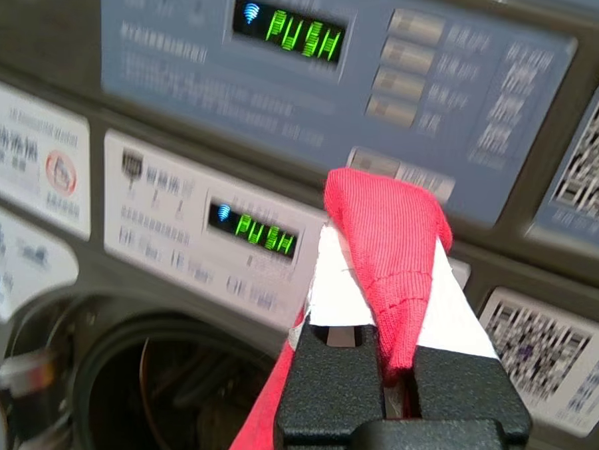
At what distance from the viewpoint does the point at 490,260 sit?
0.831 ft

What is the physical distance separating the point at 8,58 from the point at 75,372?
1.328 ft

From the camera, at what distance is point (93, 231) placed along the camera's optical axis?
38.7cm

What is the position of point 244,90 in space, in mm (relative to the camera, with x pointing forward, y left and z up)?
(273, 33, 84)

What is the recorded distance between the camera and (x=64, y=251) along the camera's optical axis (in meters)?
0.415

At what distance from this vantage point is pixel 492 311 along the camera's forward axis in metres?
0.267

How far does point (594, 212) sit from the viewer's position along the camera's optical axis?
21.9 cm

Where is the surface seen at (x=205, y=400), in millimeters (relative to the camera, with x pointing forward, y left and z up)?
(874, 185, -351)

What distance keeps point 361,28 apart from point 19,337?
507 millimetres

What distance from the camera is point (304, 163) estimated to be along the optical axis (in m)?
0.276

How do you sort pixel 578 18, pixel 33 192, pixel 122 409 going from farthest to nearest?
1. pixel 122 409
2. pixel 33 192
3. pixel 578 18

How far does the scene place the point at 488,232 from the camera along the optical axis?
0.246 m

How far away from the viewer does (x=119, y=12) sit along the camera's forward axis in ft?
0.956

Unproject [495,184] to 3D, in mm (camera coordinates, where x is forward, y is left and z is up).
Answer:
(234, -111, 23)

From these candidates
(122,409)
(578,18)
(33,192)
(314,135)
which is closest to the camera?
(578,18)

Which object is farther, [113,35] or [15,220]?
[15,220]

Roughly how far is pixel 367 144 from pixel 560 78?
10.7cm

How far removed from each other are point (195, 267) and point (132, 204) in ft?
0.230

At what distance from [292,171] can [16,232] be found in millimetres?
310

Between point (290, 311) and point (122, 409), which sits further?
point (122, 409)

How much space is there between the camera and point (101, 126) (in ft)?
1.100

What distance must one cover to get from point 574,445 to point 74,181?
1.435 ft
